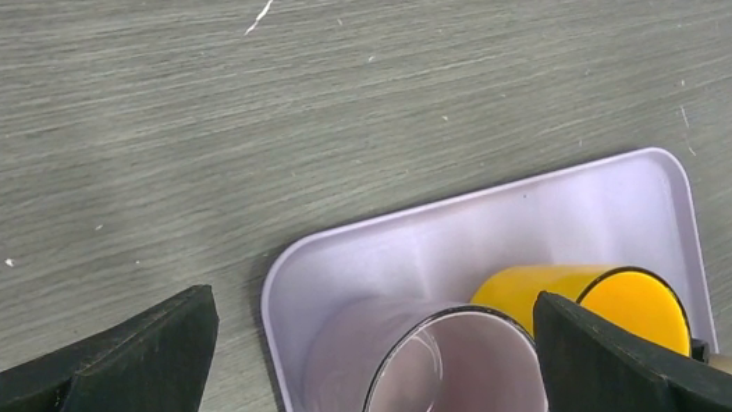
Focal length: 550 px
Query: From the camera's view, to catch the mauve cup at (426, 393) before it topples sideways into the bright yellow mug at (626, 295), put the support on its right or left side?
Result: right
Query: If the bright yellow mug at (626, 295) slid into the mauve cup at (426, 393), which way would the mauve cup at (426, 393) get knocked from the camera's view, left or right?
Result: left
